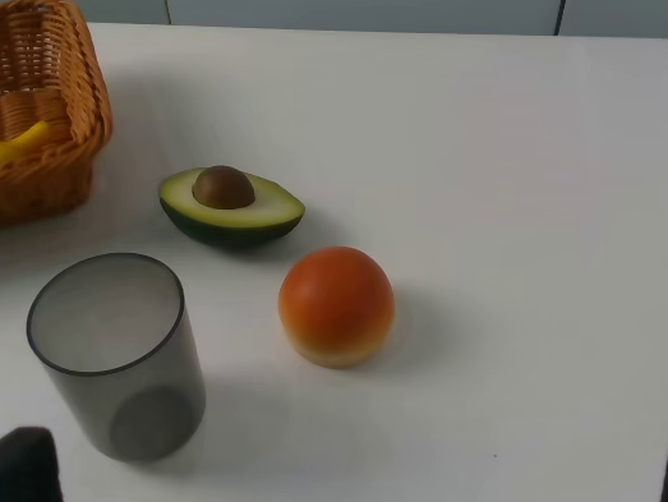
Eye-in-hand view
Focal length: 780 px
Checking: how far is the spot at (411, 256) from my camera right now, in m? 0.502 m
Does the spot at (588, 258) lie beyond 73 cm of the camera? no
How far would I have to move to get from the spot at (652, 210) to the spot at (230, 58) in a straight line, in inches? 13.9 in
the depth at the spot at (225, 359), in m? 0.450 m
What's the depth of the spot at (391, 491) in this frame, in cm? 39.6 cm
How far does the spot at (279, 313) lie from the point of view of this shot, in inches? 18.6 in
